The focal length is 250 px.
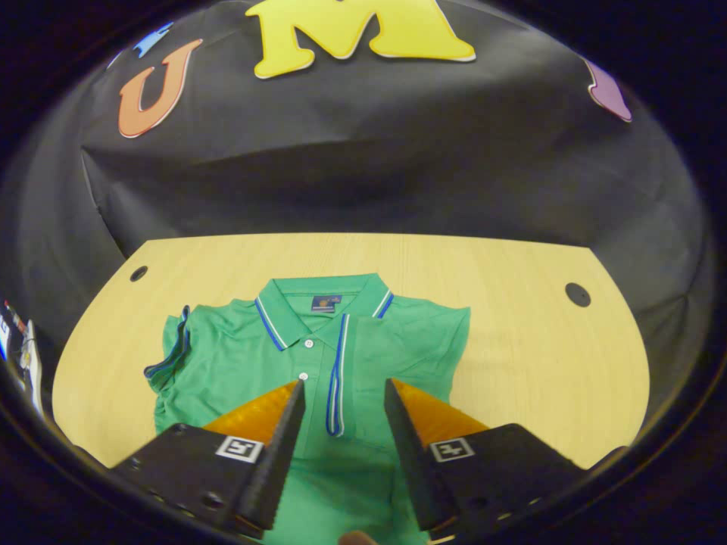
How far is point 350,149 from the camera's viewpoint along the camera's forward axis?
1.073ft

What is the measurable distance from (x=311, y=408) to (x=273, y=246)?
0.998ft

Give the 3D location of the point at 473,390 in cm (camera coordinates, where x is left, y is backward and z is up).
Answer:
(-10.9, -19.1, -12.7)

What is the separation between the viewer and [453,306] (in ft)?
0.897

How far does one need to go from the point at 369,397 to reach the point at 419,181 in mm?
342

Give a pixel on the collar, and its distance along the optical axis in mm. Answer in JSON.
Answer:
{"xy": [322, 303], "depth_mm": 284}

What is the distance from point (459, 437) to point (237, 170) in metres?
0.499

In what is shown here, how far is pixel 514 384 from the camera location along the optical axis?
0.612ft

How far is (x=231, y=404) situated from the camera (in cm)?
17.4

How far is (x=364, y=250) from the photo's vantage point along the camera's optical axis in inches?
14.44

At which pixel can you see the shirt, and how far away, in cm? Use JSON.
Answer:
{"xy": [238, 356], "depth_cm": 22.0}

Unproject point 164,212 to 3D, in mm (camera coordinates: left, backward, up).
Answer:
(530, -470, 192)

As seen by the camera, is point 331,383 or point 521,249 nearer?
point 331,383

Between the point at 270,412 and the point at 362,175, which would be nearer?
the point at 270,412

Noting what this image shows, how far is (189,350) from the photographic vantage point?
0.220 metres

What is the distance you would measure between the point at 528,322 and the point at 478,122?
1.040 ft

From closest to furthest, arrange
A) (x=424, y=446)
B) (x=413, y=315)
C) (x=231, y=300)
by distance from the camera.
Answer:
(x=424, y=446) < (x=413, y=315) < (x=231, y=300)

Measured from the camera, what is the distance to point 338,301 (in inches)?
11.17

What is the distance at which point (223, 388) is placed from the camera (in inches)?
7.33
